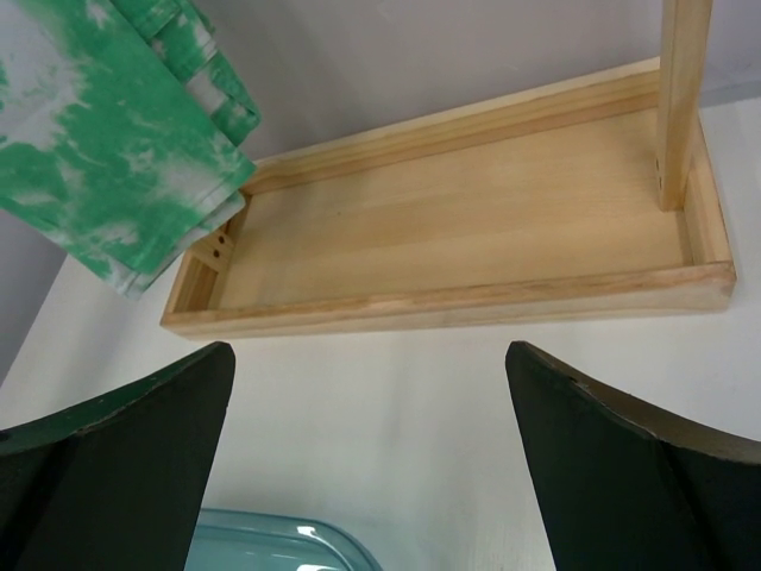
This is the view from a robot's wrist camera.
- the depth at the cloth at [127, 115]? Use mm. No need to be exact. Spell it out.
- Three hundred fifty-one millimetres
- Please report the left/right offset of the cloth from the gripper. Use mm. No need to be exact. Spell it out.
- Left by one hundred eighty-eight millimetres
